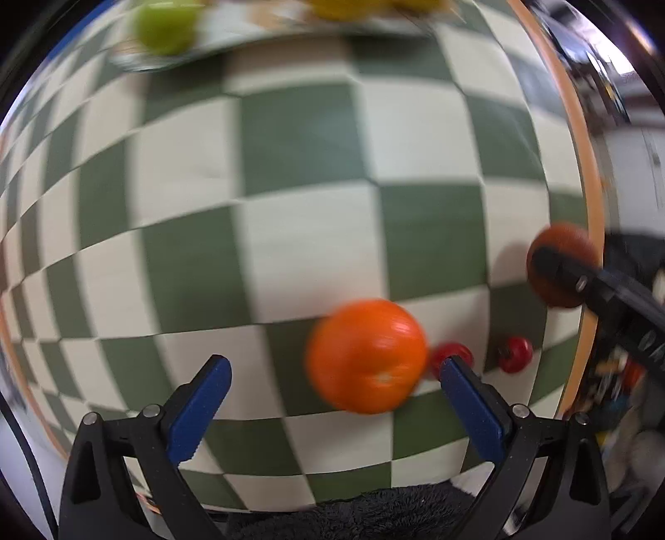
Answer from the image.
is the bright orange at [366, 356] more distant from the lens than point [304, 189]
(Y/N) N
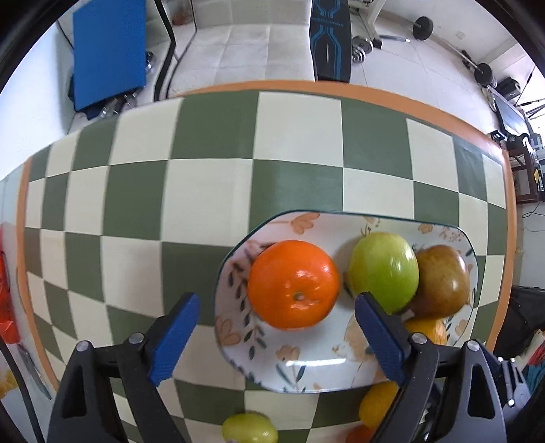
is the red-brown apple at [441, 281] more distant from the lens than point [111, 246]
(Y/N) N
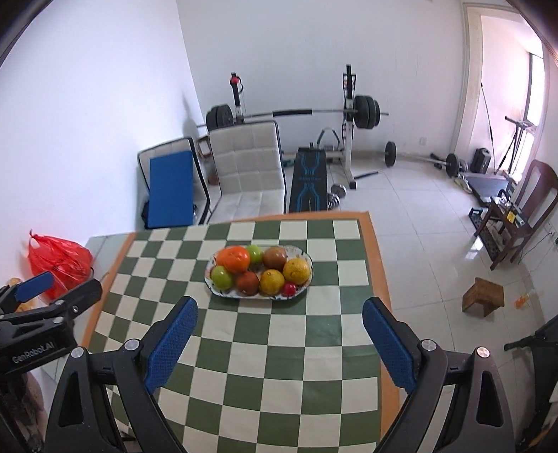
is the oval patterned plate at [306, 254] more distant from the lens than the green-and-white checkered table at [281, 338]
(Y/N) Y
